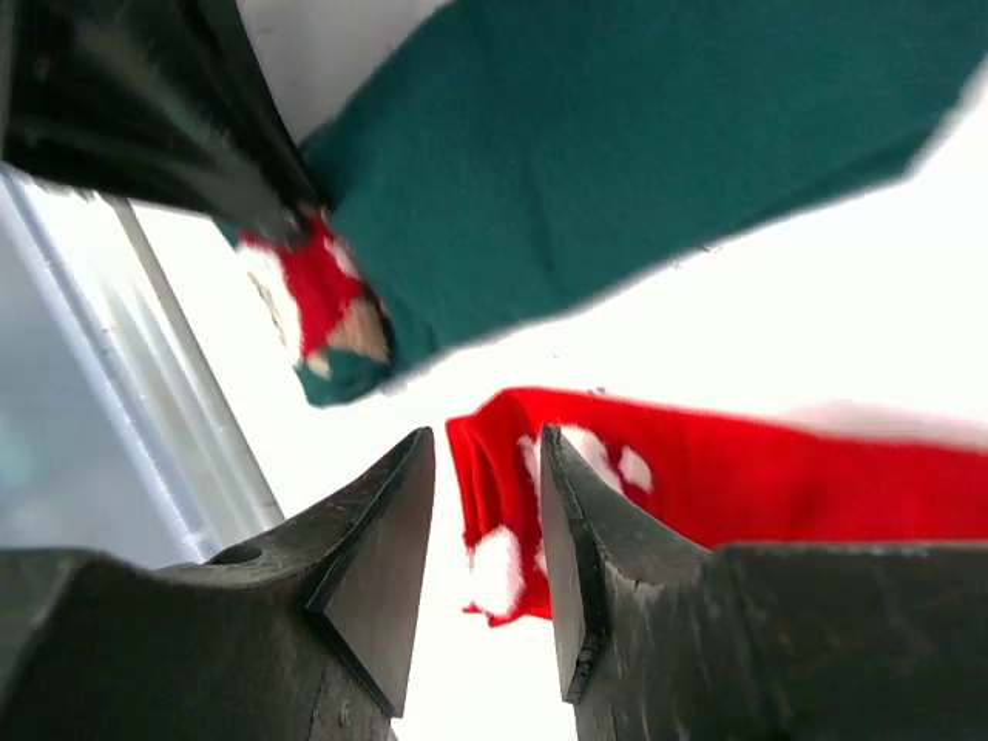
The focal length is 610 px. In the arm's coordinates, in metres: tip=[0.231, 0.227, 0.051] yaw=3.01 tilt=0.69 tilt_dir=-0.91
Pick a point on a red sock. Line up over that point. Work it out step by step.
Red sock: pixel (695, 465)
Where the gripper would land: (566, 377)
Gap right in the picture ≈ 0.042 m
Gap up in the picture ≈ -0.014 m
Picture right, in the arm's axes = (cos(yaw), sin(yaw)) = (cos(3.01), sin(3.01)) = (-0.991, 0.131)
Picture up, in the arm's axes = (-sin(yaw), cos(yaw)) = (-0.131, -0.991)
Move = gap right * picture right + gap up * picture up = 0.042 * (-0.991, 0.131) + (-0.014) * (-0.131, -0.991) = (-0.040, 0.019) m
Goal = tip + move = (0.231, 0.227) + (-0.040, 0.019) = (0.191, 0.246) m
Length of the move = sqrt((-0.040)^2 + 0.019^2) = 0.044 m
Lined up before moving (within 0.02 m)? 0.044 >= 0.02, so no
